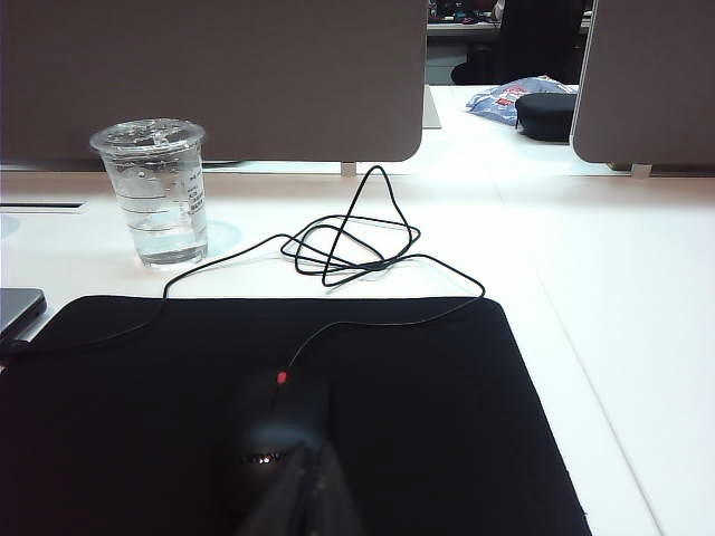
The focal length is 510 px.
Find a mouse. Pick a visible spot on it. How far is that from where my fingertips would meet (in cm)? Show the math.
Where the fingertips would meet: at (316, 464), depth ~ 9.6 cm
Mouse: at (279, 407), depth ~ 28.2 cm
Forward = object depth - fingertip depth = 28.2 - 9.6 = 18.6 cm
Right of the fingertips ~ -3.8 cm
Down from the fingertips ~ 4.1 cm
Straight-line distance = sqrt(forward**2 + right**2 + down**2) = sqrt(18.6**2 + (-3.8)**2 + 4.1**2) = 19.4 cm
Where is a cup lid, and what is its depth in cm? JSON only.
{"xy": [142, 136], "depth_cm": 43.9}
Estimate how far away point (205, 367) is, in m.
0.353
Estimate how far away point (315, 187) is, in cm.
68.6
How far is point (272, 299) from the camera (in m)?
0.432
